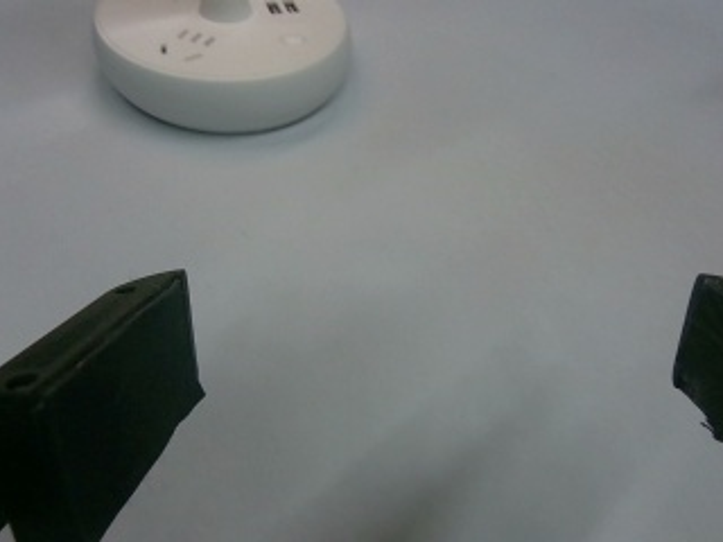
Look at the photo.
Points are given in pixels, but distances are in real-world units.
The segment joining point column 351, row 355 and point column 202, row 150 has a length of 12 cm.
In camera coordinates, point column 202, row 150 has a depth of 22 cm.
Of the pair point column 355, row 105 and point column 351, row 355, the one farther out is point column 355, row 105.
